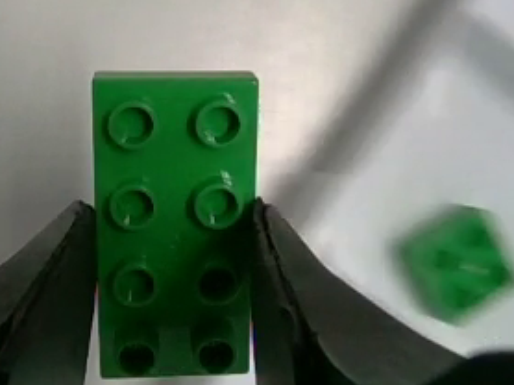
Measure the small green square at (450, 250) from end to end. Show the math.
Physical size ≈ 3.5 cm
Edges: (434, 219), (479, 308)
Apparent size = √((479 - 434)² + (308 - 219)²) = 100 px
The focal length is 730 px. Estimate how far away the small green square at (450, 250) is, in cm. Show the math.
Depth = focal length · physical size / apparent size = 730 · 3.5 / 100 = 25.6 cm
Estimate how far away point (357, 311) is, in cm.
9.0
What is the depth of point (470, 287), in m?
0.256
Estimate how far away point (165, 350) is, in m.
0.145
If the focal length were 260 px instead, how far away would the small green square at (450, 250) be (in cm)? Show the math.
Depth = focal length · physical size / apparent size = 260 · 3.5 / 100 = 9.1 cm
